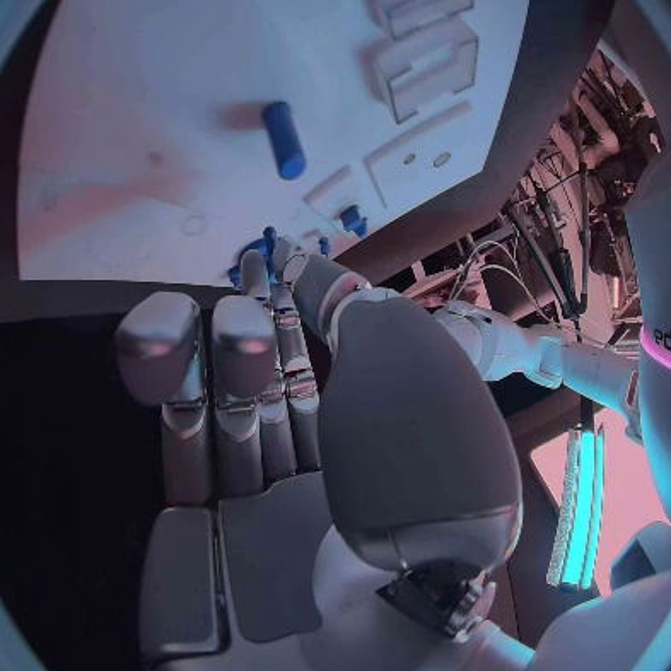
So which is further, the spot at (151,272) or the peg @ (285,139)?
The spot at (151,272).
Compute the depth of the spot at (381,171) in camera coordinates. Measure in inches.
About 8.1in.
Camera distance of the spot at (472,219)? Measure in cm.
About 49.3cm.
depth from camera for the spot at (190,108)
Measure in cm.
About 8.3cm.
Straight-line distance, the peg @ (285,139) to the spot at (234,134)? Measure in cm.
About 4.1cm.
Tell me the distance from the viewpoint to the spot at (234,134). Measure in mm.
About 112mm.
